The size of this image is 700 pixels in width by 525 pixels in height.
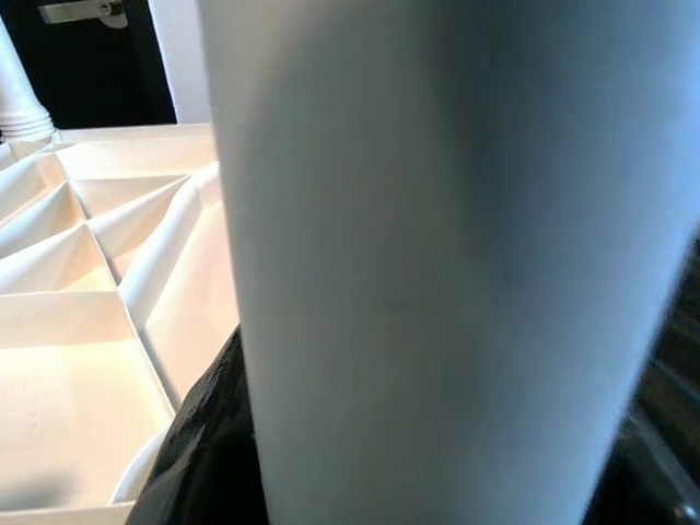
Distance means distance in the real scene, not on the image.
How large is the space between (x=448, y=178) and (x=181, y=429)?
0.173 ft

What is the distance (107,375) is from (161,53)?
20.16 inches

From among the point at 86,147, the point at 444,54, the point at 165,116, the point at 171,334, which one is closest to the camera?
the point at 444,54

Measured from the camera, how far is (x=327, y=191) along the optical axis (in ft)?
0.151

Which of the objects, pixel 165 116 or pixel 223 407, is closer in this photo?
pixel 223 407

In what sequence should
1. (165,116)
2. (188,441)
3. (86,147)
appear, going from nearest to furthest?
(188,441) → (86,147) → (165,116)

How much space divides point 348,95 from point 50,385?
0.201 meters

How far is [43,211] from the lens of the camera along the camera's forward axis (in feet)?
1.032

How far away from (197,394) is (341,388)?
0.028 meters

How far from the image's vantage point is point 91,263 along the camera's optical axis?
26.3 centimetres

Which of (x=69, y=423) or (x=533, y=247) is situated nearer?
(x=533, y=247)

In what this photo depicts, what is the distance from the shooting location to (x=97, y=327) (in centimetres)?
21.0

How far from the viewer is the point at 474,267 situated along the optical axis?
0.047 metres

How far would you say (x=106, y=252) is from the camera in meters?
0.273

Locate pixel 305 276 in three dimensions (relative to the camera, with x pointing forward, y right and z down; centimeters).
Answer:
(5.0, -0.5, 0.2)

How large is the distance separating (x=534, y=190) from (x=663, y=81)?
0.015m

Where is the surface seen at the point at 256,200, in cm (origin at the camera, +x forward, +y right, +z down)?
(4.7, -1.0, -0.6)

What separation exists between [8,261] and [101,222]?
58mm

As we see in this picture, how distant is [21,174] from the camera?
0.375 m

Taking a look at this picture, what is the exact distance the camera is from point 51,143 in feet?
1.400

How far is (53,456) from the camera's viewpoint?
0.155 metres

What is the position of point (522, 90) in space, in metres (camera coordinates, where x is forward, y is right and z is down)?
(0.041, 0.016, -0.015)

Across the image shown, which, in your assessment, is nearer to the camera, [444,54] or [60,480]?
[444,54]
